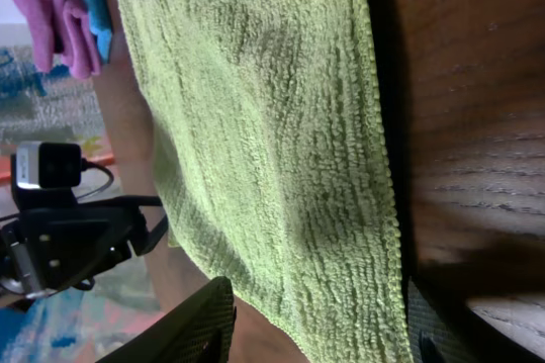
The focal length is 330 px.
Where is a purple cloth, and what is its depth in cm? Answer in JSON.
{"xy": [57, 15], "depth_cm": 38.0}
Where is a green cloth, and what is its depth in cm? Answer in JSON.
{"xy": [255, 66], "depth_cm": 11.3}
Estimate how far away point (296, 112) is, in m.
0.103
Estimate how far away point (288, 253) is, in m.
0.125
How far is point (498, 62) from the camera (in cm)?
6.2
